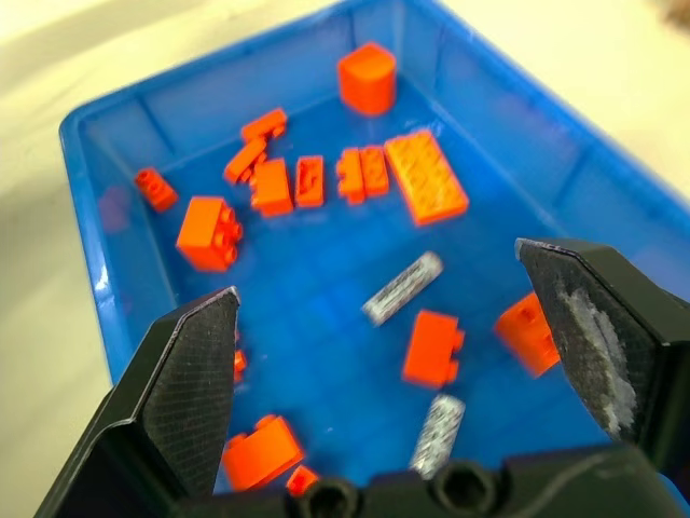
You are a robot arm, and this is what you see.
> Judge whether the spot at pixel [580, 463] lies more than 2.2 centimeters away from the camera. Answer yes or no.
Yes
> How far is the spot at pixel [104, 304] located from the spot at pixel [585, 332]?
Around 16.9 centimeters.
> Which object, the spot at pixel [194, 260] or the spot at pixel [585, 332], has more distance to the camera?
That's the spot at pixel [194, 260].
> The spot at pixel [104, 304] further away than the spot at pixel [498, 110]? Answer yes or no.
No
> The spot at pixel [608, 152] and the spot at pixel [108, 128]: which one is nearer to the camera?
The spot at pixel [608, 152], by the look of it.
